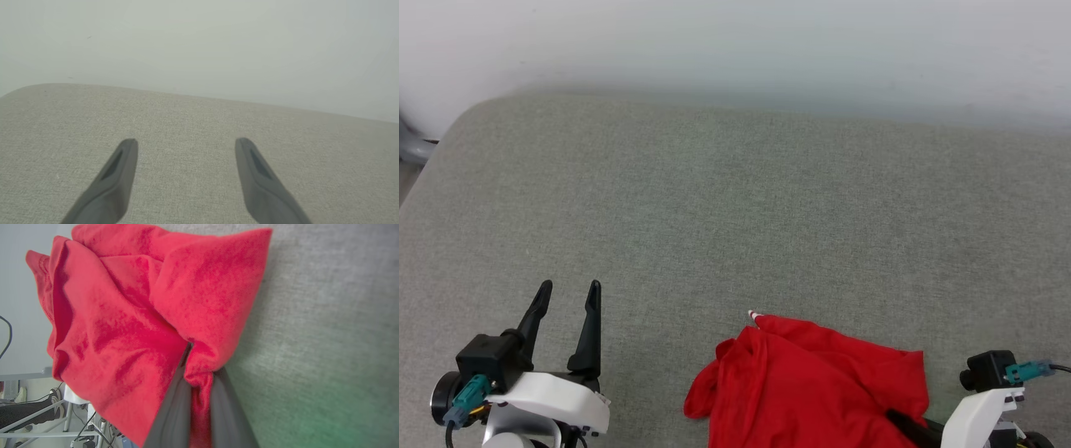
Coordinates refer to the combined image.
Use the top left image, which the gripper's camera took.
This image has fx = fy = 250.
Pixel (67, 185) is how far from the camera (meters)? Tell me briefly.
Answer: The depth of pixel (67, 185) is 0.245 meters.
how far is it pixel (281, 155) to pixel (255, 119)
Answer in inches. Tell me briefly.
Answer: As the crow flies, pixel (281, 155) to pixel (255, 119) is 3.9 inches.
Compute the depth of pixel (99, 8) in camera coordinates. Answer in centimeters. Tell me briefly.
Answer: From the lens, pixel (99, 8) is about 57.6 centimeters away.
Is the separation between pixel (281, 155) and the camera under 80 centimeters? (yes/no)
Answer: Yes
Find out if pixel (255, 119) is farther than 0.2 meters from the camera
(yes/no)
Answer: Yes
